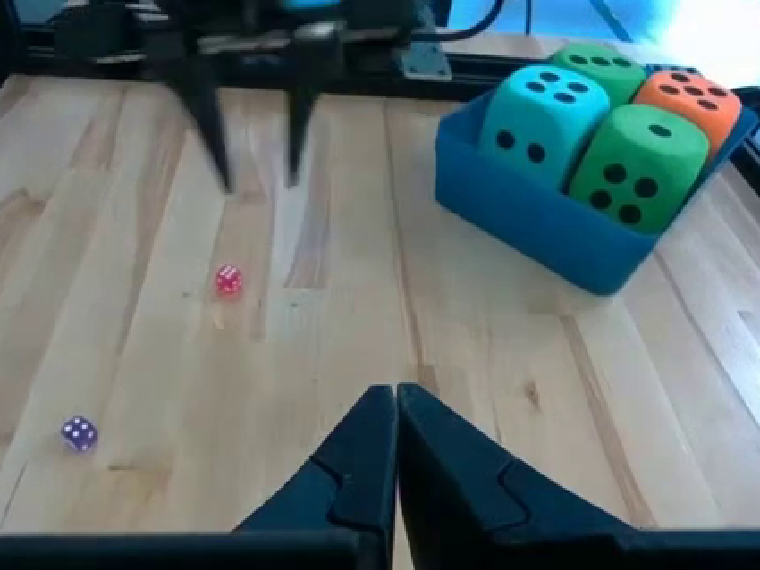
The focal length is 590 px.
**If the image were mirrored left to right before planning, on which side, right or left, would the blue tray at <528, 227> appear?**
left

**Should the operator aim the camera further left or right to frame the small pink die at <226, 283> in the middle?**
left

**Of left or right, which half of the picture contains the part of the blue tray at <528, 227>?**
right

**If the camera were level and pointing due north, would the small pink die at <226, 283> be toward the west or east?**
west

